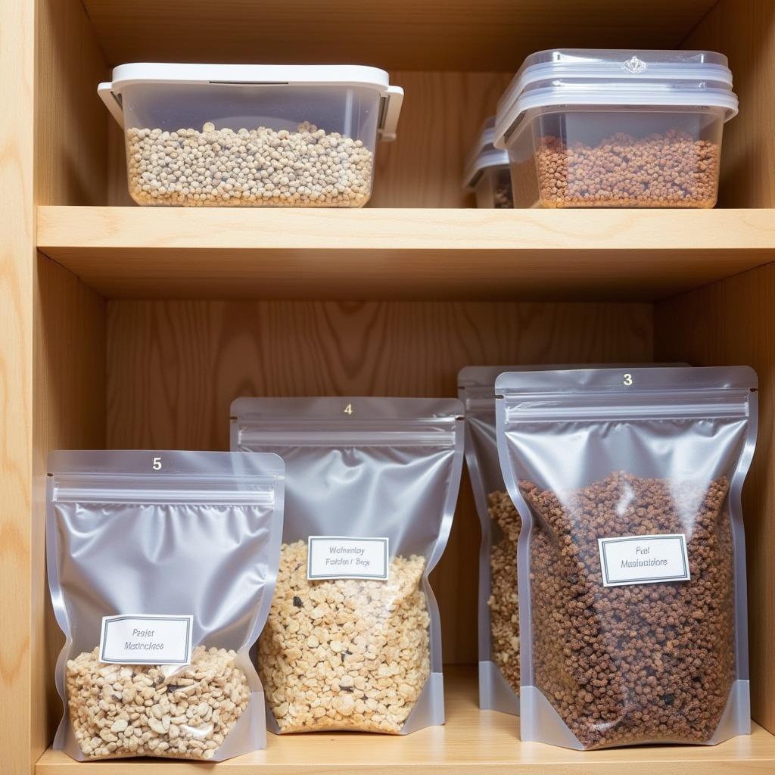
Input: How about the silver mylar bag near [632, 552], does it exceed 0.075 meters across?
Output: Yep.
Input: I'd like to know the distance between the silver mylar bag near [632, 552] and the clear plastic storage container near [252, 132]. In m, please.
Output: 0.414
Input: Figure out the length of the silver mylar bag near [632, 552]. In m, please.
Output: 0.279
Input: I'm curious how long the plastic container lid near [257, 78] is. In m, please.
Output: 0.215
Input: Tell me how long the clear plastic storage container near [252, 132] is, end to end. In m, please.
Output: 0.195
